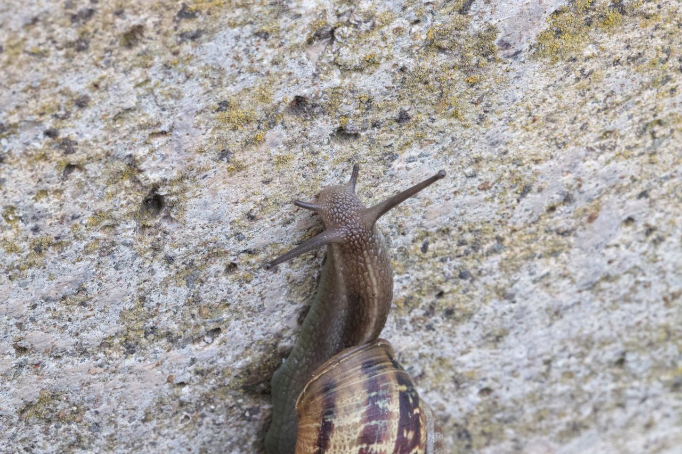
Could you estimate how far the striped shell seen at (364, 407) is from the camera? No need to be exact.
roughly 4 inches
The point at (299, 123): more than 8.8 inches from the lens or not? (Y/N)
N
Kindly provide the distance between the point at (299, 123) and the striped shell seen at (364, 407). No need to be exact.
roughly 2 inches
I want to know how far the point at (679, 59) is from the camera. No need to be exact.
roughly 5 inches
